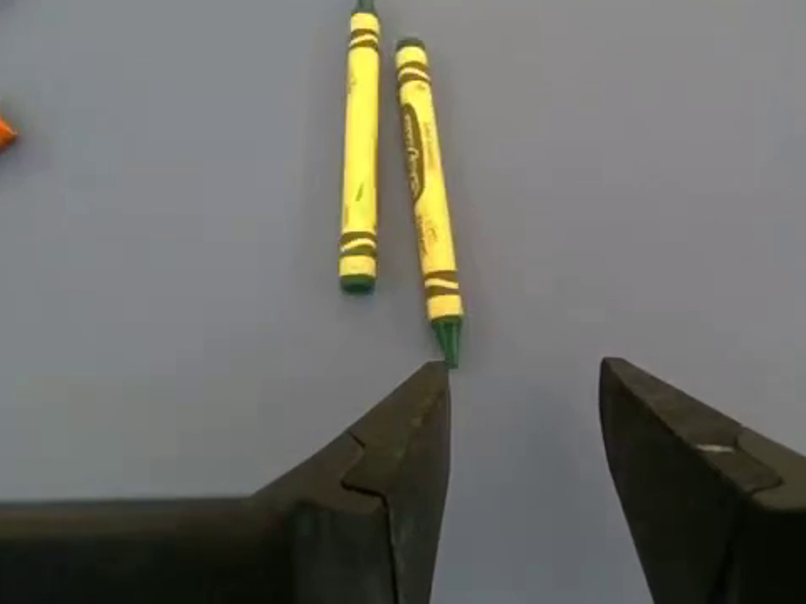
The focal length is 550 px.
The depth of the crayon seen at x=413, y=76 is 14.8 centimetres.
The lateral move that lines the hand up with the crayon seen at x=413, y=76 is 2.6 centimetres to the left.
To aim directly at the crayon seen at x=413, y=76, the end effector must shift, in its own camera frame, up.
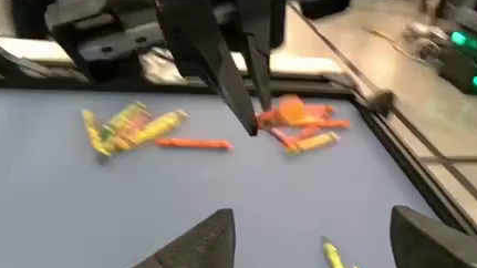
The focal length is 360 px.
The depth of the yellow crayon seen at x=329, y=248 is 33.9 centimetres.
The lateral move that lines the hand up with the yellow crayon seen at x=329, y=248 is 3.6 centimetres to the right.
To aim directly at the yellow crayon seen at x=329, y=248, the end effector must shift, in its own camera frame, down.
